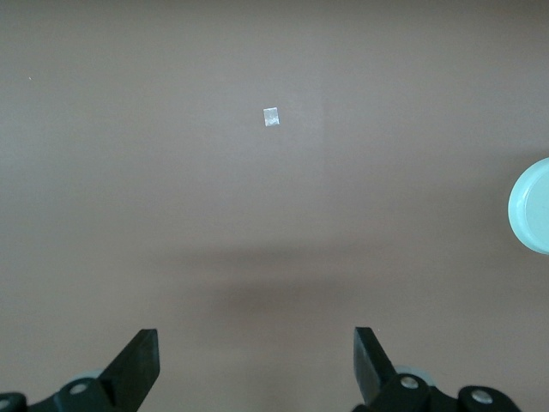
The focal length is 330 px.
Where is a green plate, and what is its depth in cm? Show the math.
Location: (531, 207)
Endpoints: (528, 167), (528, 247)
Span in pixels = 247 - 167 = 80 px
Physical span ≈ 14.4 cm
Distance from the camera = focal length * physical span / span in pixels = 330 * 14.4 / 80 = 59.4 cm
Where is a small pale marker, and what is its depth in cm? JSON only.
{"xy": [270, 117], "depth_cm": 58.0}
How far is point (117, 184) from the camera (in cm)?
59.6
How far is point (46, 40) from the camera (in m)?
0.567
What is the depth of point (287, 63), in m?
0.570
